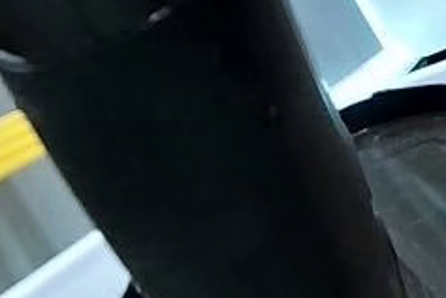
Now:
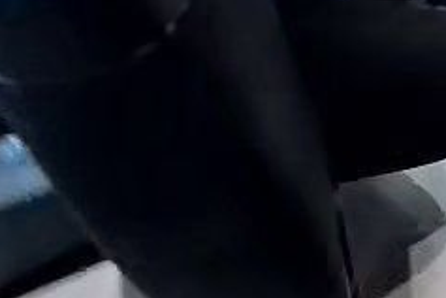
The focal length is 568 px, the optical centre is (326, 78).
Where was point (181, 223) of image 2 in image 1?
on the gripper
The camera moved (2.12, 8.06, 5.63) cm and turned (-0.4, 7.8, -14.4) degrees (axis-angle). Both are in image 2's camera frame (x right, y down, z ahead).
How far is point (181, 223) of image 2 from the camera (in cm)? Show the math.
Same point in image 1: it moves with the camera, so can't triangulate
Depth ≈ 6.2 cm
